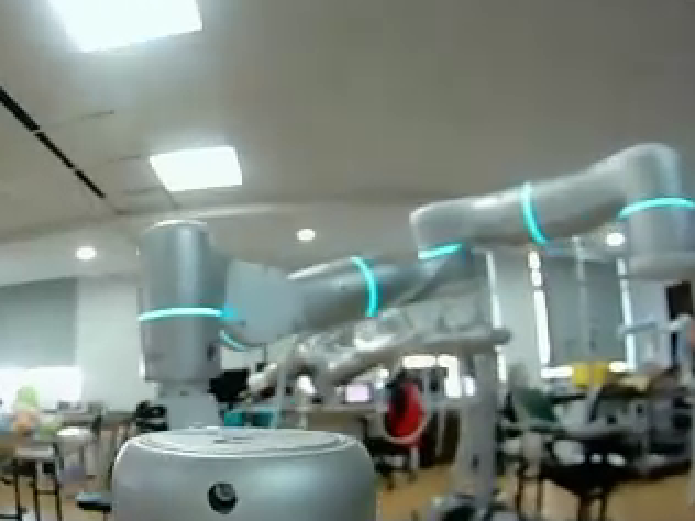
**Is the point at (95, 84) less than 5 m out from the lens? (yes/no)**
Yes.

**Is the point at (75, 14) less than 1 m out from the lens? (yes/no)**
No.

**Is the point at (289, 34) less than 3.9 m out from the lens? (yes/no)**
Yes.

